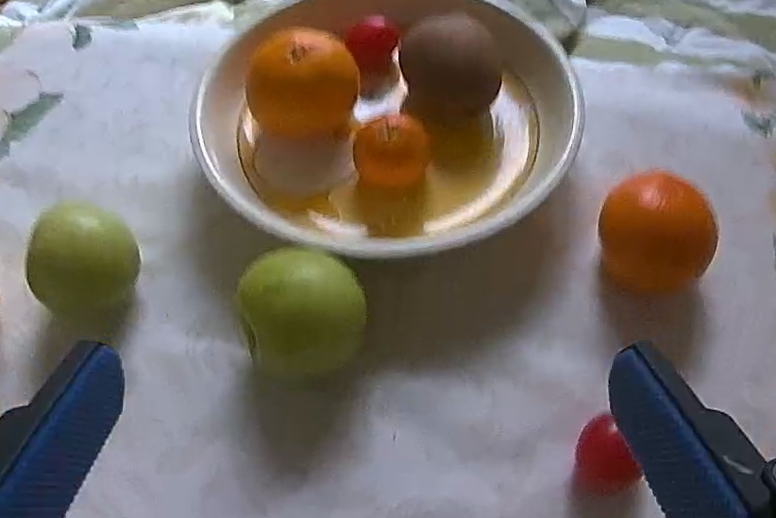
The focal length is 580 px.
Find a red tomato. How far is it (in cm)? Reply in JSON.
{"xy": [603, 449], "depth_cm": 18.4}
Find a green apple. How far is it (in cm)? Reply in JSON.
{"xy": [300, 311], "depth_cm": 20.6}
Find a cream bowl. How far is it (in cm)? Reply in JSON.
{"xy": [210, 144], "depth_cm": 28.1}
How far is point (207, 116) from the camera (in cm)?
29.0
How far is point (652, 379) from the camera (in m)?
0.093
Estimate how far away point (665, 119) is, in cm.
31.1
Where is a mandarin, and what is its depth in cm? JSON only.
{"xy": [391, 148], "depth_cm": 26.4}
